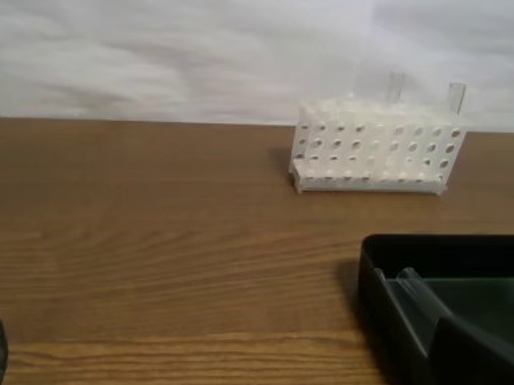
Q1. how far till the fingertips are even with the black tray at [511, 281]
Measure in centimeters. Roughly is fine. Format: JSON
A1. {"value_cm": 24}

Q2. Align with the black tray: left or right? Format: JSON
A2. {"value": "right"}

